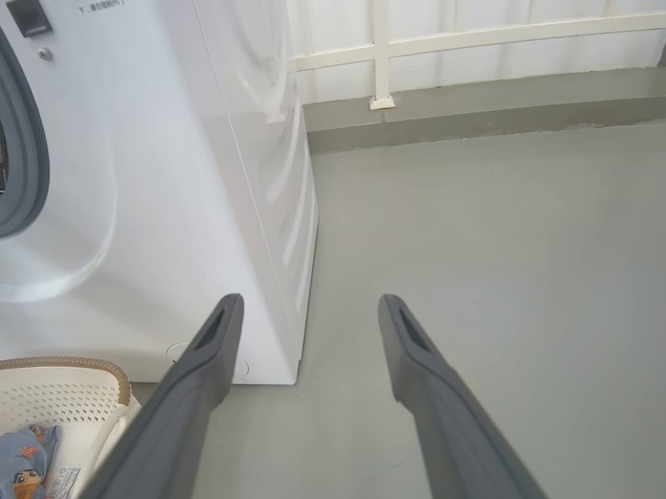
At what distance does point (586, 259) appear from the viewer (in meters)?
0.578

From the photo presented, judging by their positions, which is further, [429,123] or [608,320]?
[429,123]

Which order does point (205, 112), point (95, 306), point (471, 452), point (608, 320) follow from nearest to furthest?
point (471, 452), point (205, 112), point (95, 306), point (608, 320)

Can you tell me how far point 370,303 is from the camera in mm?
560

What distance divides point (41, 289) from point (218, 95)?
302 millimetres

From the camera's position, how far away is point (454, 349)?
48.2 centimetres

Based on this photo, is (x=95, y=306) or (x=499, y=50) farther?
(x=499, y=50)

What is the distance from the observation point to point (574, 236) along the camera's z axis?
620 mm

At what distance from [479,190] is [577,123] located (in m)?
0.393

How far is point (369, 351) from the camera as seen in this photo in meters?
0.493

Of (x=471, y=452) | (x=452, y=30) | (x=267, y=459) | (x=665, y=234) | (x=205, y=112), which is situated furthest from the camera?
(x=452, y=30)

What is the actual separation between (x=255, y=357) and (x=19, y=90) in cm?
32.6

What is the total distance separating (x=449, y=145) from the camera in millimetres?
920

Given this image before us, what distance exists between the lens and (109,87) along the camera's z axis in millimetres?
193

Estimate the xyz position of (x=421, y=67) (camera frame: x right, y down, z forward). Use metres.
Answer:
(0.256, -0.532, 1.024)

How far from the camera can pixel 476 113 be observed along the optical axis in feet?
2.982

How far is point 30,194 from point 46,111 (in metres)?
0.088

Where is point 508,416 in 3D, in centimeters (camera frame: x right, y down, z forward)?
(20.1, 19.2, 41.0)

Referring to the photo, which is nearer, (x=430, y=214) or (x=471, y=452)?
(x=471, y=452)

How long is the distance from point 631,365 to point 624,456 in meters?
0.119

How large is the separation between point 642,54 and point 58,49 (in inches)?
54.53

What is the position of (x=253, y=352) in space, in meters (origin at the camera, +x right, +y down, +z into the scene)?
(-0.091, 0.118, 0.386)

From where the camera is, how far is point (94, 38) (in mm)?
174
